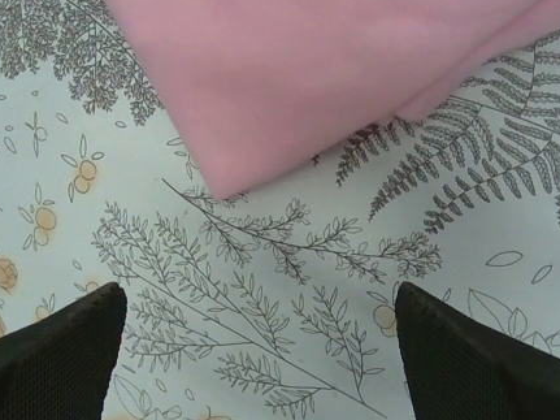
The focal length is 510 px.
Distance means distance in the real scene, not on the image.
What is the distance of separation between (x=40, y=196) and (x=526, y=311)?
222 mm

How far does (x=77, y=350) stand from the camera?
0.353 feet

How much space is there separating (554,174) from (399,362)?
90mm

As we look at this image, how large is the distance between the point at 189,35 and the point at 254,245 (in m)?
0.087

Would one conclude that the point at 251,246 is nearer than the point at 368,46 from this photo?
No

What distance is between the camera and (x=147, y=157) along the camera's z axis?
22.8 centimetres

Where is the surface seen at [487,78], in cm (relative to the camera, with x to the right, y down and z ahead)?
(7.3, -4.6, 18.2)

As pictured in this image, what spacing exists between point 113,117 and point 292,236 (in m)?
0.098

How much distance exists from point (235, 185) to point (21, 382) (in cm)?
13.2

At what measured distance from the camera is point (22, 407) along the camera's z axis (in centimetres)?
8.4

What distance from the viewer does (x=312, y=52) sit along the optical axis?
0.182m

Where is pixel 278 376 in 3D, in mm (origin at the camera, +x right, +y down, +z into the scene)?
(-1, 73, 221)

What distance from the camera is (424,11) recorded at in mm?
171

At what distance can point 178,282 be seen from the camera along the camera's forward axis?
231mm

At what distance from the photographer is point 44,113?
242 mm

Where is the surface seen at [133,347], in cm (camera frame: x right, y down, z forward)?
(-7.2, 6.7, 24.4)

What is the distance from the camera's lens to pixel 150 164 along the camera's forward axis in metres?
0.228

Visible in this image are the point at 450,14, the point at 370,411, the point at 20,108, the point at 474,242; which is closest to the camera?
the point at 450,14

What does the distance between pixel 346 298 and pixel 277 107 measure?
8.1 centimetres

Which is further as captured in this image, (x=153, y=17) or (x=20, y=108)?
(x=20, y=108)

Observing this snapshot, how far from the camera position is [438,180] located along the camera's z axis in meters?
0.191

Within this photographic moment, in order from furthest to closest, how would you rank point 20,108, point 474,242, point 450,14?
point 20,108 → point 474,242 → point 450,14
